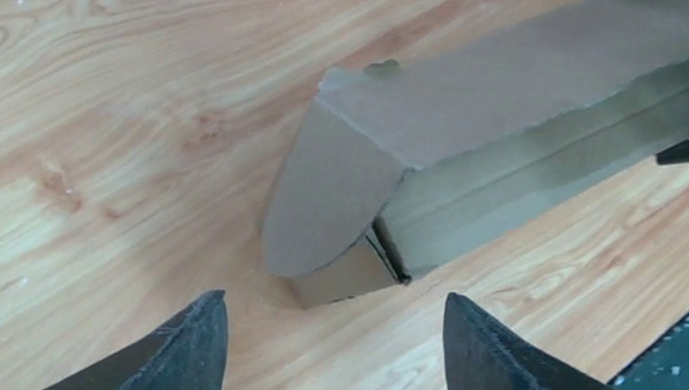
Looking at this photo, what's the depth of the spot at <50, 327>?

That's 317 mm.

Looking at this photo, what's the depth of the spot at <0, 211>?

That's 326 mm.

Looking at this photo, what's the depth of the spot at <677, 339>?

That's 399 mm.

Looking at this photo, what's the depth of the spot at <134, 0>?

That's 373 mm.

